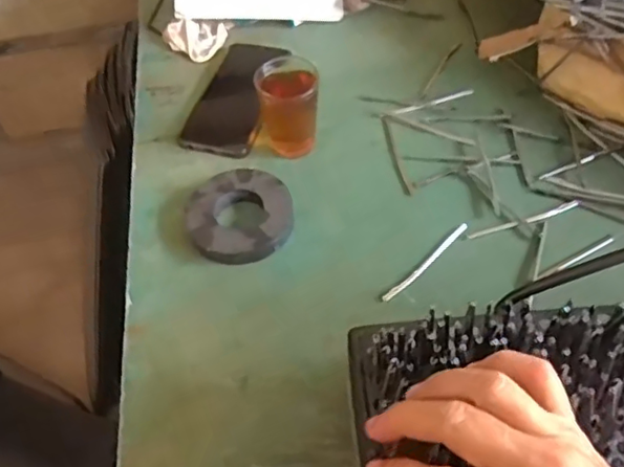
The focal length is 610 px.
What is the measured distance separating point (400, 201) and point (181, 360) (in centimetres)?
24.0

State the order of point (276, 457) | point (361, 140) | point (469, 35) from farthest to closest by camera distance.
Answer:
point (469, 35) → point (361, 140) → point (276, 457)

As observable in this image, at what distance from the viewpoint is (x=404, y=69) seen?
67.3cm

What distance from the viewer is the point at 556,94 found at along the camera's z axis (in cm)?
62.9

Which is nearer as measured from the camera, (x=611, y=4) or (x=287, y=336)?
(x=287, y=336)

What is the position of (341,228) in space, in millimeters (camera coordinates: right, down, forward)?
(26, -4, 550)

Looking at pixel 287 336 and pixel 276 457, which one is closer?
pixel 276 457

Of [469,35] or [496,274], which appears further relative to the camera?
[469,35]

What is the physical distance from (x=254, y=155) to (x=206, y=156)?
4.8cm

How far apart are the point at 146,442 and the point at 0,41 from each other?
1.034 m

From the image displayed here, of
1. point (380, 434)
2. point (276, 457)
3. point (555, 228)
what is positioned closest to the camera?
point (380, 434)

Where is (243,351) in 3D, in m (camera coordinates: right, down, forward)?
(-0.054, 0.093, 0.481)

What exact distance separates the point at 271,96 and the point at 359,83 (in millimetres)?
154

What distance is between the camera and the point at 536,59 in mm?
643

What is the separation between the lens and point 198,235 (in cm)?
53.2

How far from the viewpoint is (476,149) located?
59.6 centimetres

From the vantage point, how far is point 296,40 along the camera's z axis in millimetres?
716

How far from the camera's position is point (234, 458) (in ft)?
1.400

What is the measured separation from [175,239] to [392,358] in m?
0.271

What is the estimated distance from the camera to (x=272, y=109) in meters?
0.561

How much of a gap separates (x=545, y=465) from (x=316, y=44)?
56.5 cm

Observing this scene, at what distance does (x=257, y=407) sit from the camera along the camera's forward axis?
1.490ft

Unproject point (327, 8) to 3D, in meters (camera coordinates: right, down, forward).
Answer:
(0.019, -0.270, 0.736)
